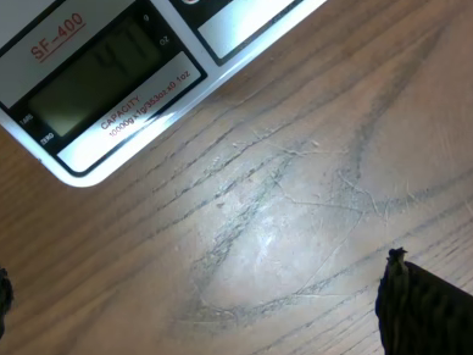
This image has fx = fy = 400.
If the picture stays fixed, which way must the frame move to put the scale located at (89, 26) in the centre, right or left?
left

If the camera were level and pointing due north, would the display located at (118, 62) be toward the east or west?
west

